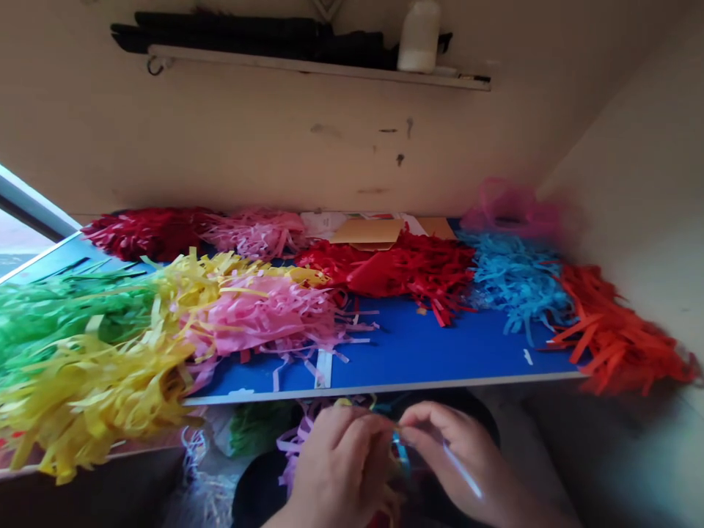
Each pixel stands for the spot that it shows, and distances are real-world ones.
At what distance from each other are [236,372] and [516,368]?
43.3 centimetres

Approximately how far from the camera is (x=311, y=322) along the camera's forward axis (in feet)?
1.31

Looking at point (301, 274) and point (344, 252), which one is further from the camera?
point (344, 252)

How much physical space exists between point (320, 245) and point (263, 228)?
14.0cm

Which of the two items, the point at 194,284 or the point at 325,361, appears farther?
the point at 194,284

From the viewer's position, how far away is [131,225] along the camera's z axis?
1.697ft

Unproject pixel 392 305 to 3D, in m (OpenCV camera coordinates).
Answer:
(0.081, 0.108, 0.448)

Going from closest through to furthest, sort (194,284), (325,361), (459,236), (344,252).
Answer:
(325,361), (194,284), (344,252), (459,236)

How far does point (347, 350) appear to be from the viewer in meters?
0.38

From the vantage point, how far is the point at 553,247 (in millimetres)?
564

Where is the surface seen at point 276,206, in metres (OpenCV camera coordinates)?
(-0.217, -0.223, 0.705)

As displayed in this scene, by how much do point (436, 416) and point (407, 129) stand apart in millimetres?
666

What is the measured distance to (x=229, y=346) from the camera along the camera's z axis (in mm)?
354

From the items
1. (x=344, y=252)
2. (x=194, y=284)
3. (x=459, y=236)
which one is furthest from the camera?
(x=459, y=236)

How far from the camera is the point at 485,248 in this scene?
1.651 ft

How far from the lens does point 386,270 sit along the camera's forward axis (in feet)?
1.54

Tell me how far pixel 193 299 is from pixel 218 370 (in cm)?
15.1

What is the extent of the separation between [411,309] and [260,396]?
0.29 meters

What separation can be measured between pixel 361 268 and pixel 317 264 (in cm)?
9.6

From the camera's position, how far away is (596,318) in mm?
368

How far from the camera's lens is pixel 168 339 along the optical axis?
1.207ft

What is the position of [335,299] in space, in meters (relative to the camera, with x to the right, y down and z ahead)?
(-0.031, 0.090, 0.456)

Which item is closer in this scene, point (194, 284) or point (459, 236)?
point (194, 284)
